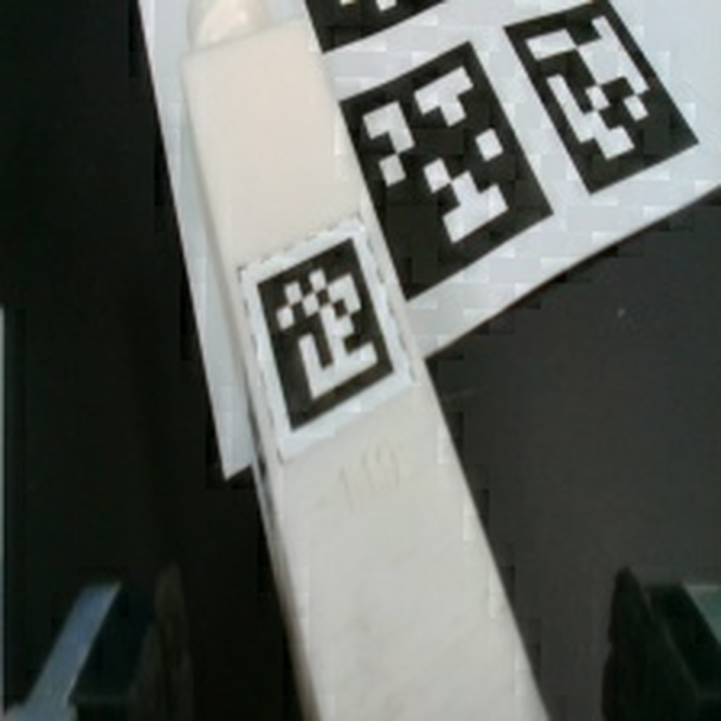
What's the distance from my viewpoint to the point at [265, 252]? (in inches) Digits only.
3.9
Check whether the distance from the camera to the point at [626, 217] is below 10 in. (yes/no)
Yes
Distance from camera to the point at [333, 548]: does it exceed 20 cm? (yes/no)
No
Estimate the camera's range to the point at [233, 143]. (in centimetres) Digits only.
10.8
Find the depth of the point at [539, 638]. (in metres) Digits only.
0.108
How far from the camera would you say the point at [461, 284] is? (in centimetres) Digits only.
13.8
